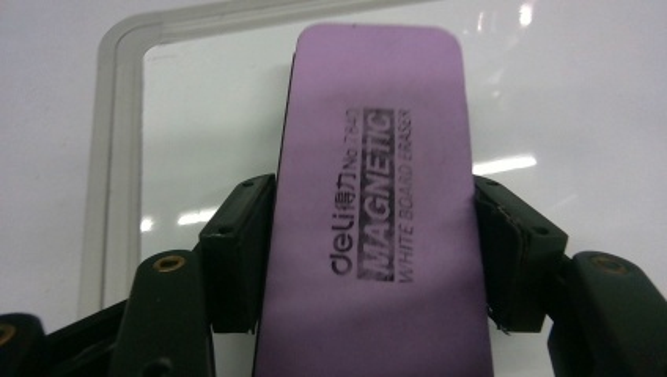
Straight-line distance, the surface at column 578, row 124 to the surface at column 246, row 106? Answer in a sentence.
Between the surface at column 578, row 124 and the surface at column 246, row 106, the distance is 12.2 cm.
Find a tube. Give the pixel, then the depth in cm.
I'd need a view that shows the tube, and this one doesn't.
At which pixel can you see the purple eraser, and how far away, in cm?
column 378, row 204, 8.2 cm
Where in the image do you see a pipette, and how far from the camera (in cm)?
The camera can't see the pipette from here.
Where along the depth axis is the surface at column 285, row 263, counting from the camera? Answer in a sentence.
The surface at column 285, row 263 is at a depth of 7.8 cm.
